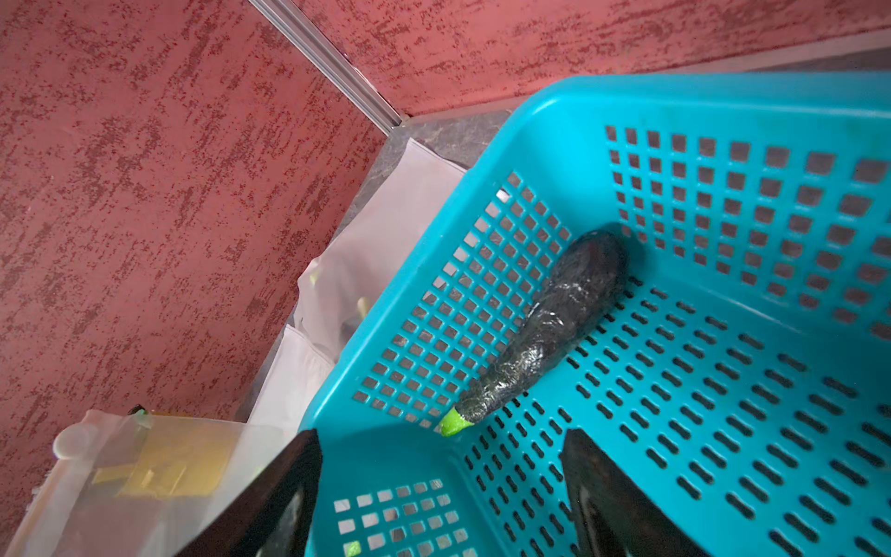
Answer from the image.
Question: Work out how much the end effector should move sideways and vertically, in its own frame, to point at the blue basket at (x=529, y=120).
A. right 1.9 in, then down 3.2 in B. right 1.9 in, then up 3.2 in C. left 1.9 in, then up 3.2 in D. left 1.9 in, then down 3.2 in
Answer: B. right 1.9 in, then up 3.2 in

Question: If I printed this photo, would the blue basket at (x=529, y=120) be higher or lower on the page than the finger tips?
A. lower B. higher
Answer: B. higher

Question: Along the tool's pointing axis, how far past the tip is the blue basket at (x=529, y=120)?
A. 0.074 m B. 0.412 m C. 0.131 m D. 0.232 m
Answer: C. 0.131 m

